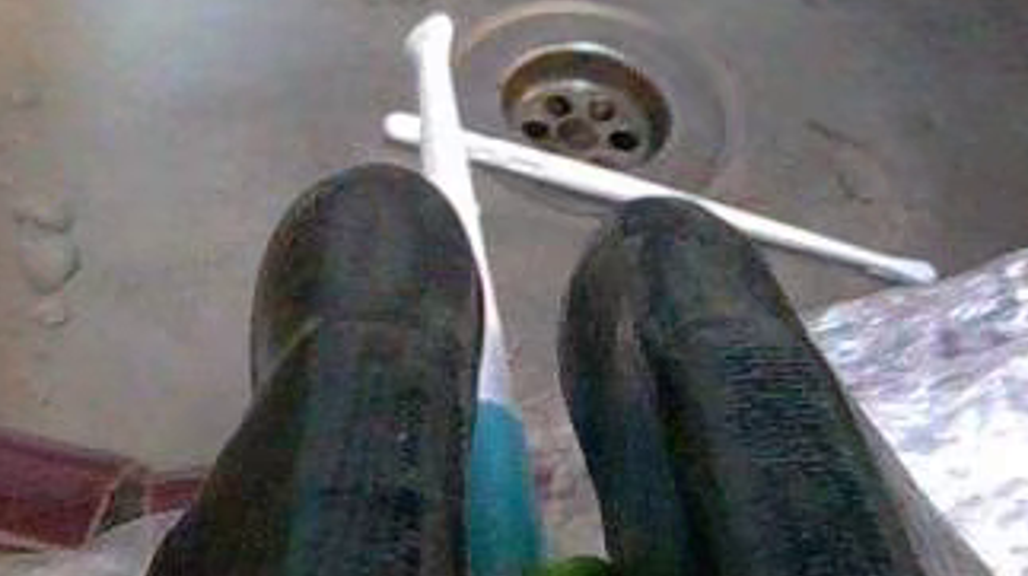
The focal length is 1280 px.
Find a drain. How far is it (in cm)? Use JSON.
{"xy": [580, 100], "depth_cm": 38.3}
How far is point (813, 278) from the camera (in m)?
0.347
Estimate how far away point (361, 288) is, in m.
0.085
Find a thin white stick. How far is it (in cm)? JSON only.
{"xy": [536, 163], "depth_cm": 36.5}
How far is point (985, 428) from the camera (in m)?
0.109
